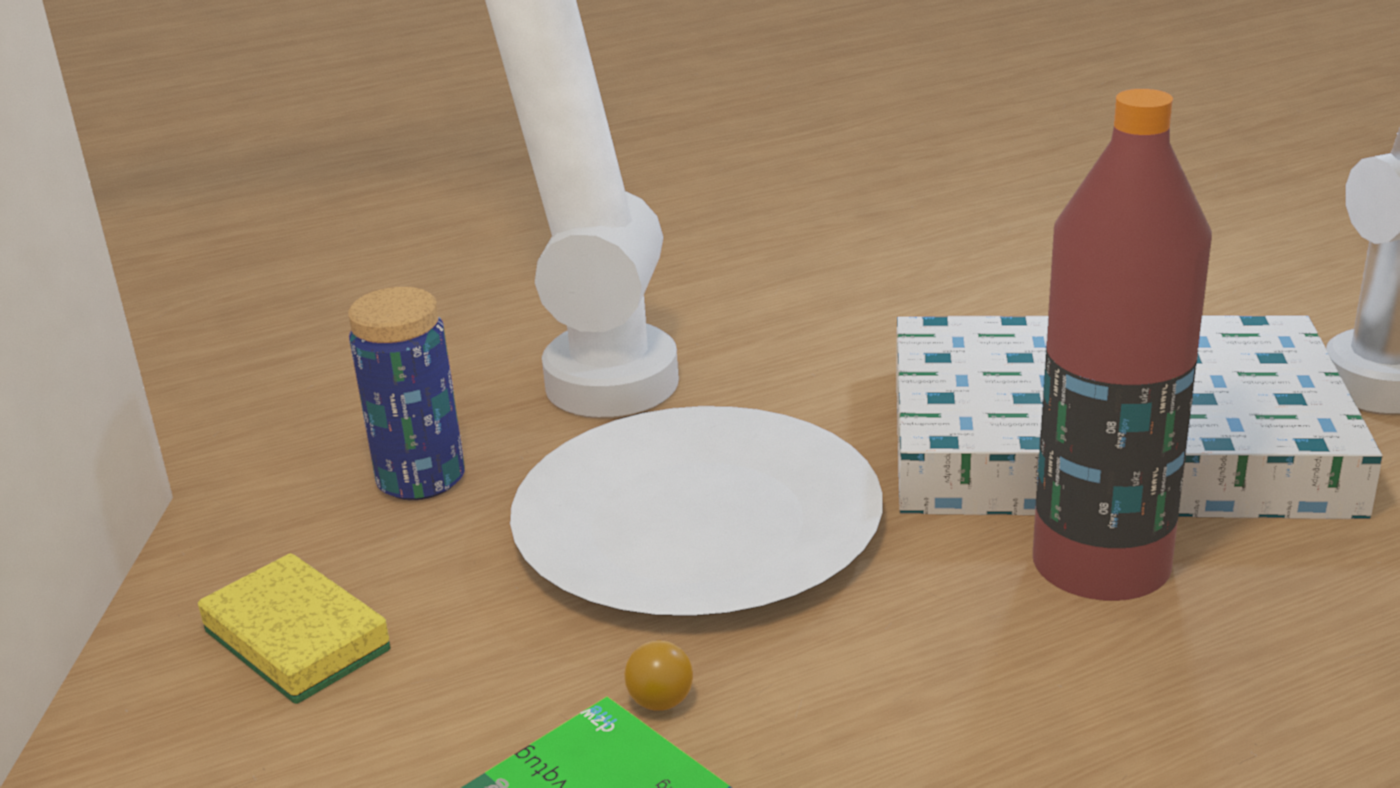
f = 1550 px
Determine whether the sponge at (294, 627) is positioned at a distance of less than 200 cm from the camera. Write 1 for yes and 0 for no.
1
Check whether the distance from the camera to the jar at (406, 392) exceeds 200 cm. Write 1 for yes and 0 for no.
0
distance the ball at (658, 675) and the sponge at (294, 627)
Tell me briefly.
Roughly 23.5 cm in a straight line.
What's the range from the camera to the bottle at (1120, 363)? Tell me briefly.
About 88.7 cm.
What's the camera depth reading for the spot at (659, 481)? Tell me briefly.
It's roughly 110.8 cm from the lens.
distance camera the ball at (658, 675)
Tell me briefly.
I'd say 88.0 cm.
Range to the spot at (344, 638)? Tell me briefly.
The camera is 93.7 cm from the spot at (344, 638).
